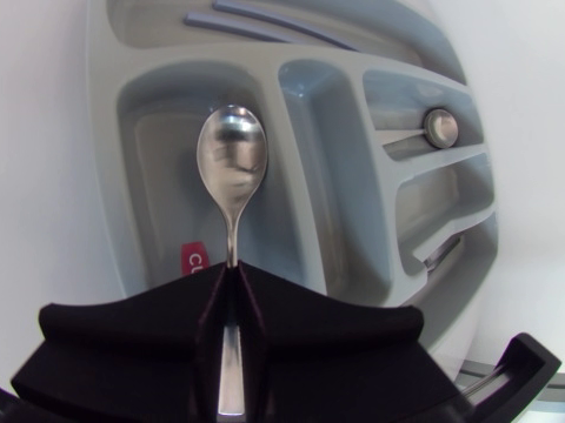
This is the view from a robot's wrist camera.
Prompt: Judging by depth only, is the spot at pixel x=311, y=33 nearer to the viewer than the spot at pixel x=274, y=81? Reply YES or NO.
Response: NO.

Prompt: For this image, determine the depth of the spoon seen at x=231, y=153. Answer in centimeters. Leave out the unit.
Response: 9.5

Prompt: Depth estimate for the spot at pixel x=6, y=163, please. Answer in centimeters. Leave out the unit.
Response: 7.3

Prompt: The spot at pixel x=37, y=170 is how far from the camera in centimeters? Leave out the unit.
Response: 8.3

Prompt: Find the distance between the spot at pixel x=232, y=47 and the camera. Answer in centimeters. Leave out the unit.
Response: 9.6

